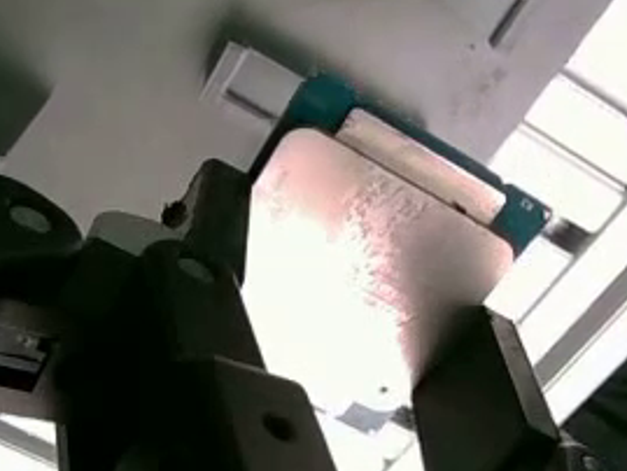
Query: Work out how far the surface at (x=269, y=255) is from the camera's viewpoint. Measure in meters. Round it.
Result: 0.14 m.
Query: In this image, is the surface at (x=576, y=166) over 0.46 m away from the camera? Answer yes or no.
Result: No.
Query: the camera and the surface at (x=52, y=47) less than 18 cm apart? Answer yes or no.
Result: No.
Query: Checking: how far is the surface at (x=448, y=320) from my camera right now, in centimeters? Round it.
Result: 15 cm.
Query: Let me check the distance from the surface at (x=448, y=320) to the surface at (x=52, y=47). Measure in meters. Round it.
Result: 0.14 m.
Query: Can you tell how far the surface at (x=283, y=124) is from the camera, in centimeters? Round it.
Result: 14 cm.
